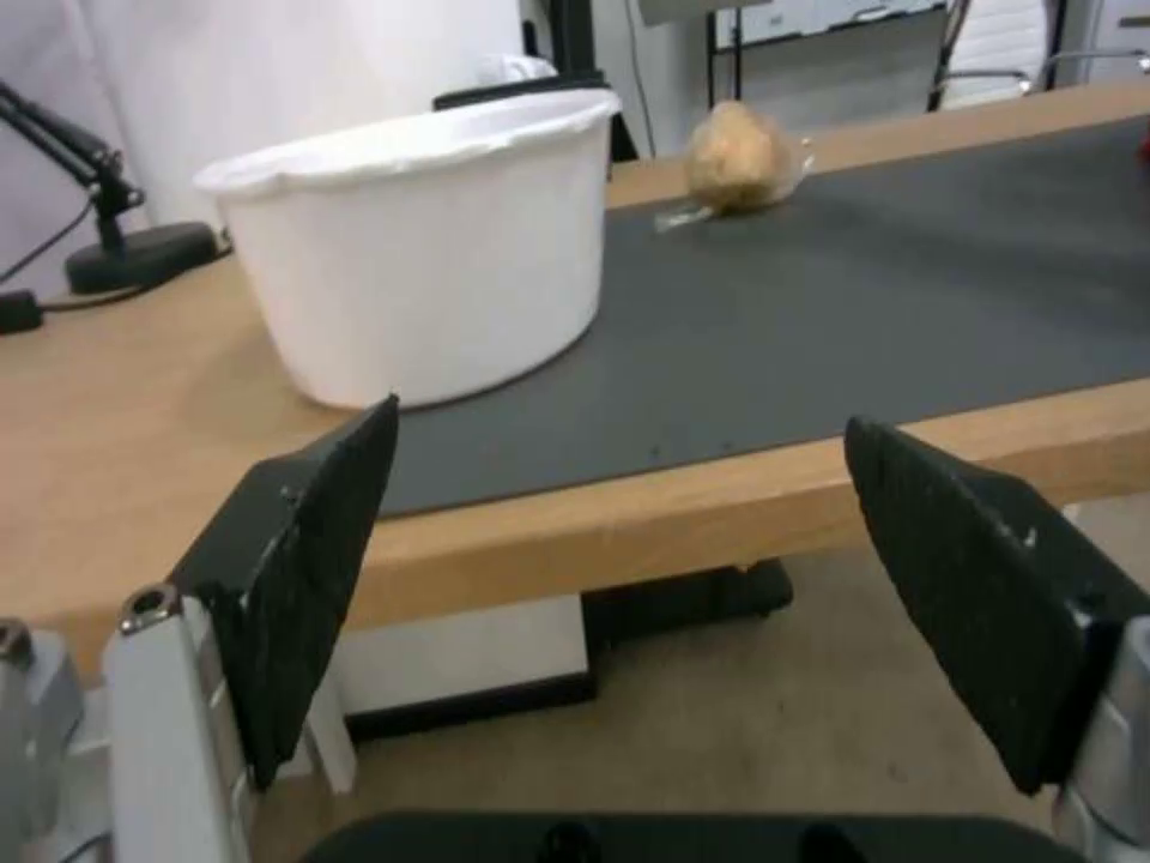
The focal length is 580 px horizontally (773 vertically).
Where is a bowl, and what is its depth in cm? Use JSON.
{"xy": [419, 252], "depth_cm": 24.8}
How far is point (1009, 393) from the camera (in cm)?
23.6
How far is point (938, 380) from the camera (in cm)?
25.0
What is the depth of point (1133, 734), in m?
0.067
